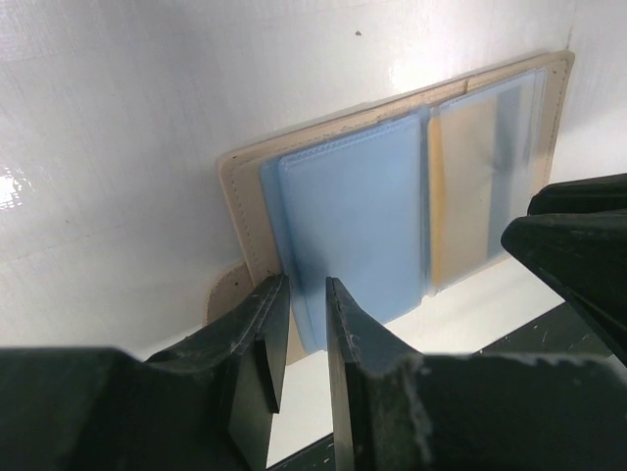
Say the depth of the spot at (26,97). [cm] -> ~9.2 cm
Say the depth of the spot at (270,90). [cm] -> ~11.7 cm
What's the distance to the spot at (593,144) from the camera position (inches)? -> ~8.1 in
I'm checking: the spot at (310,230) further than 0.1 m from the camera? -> yep
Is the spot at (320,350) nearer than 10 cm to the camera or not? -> nope
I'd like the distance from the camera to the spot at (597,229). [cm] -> ~10.9 cm
